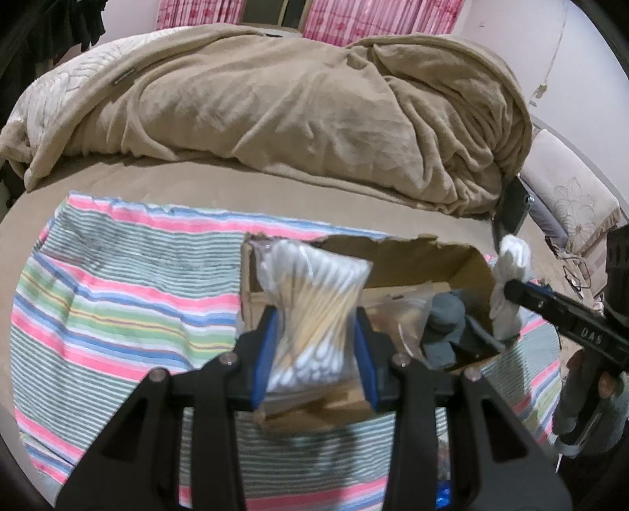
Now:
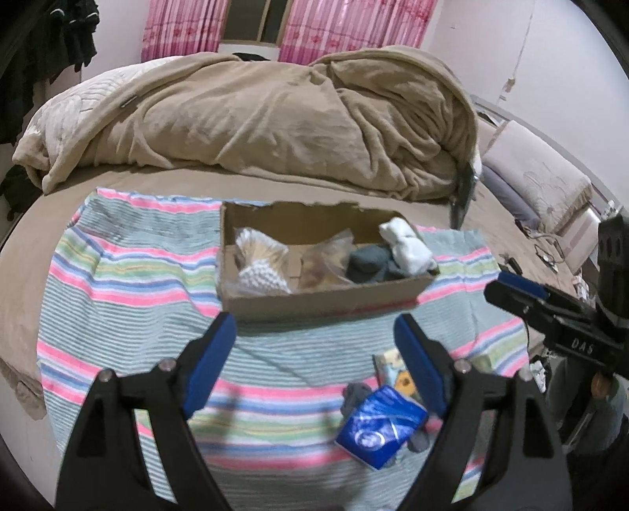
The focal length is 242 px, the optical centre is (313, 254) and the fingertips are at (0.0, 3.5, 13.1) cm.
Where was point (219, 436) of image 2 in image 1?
out of view
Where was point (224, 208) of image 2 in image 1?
[248, 248]
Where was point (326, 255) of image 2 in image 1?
[399, 319]
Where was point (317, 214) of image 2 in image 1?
[383, 252]
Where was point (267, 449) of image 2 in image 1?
out of view
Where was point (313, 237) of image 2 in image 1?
[373, 279]
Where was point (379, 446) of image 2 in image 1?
out of view
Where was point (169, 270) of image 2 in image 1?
[166, 329]
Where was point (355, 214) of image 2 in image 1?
[430, 251]
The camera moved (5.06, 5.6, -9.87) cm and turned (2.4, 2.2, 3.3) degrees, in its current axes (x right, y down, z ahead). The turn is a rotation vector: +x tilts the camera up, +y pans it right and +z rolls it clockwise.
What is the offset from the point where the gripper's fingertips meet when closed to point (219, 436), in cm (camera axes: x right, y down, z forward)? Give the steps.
In image 1: out of view, so can't triangulate
Depth: about 13.8 cm
Right of the camera: about -7.3 cm
Down from the camera: about 14.2 cm
Offset = (right, down, depth) - fingertips = (-7.3, 14.2, 13.8) - (0.0, 3.5, 13.1) = (-7.3, 10.7, 0.7) cm
Between the fingers? no
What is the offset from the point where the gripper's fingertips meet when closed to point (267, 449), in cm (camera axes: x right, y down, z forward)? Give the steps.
In image 1: out of view, so can't triangulate
Depth: about 14.5 cm
Right of the camera: about -3.6 cm
Down from the camera: about 15.7 cm
Offset = (right, down, depth) - fingertips = (-3.6, 15.7, 14.5) - (0.0, 3.5, 13.1) = (-3.6, 12.2, 1.4) cm
Between the fingers? no
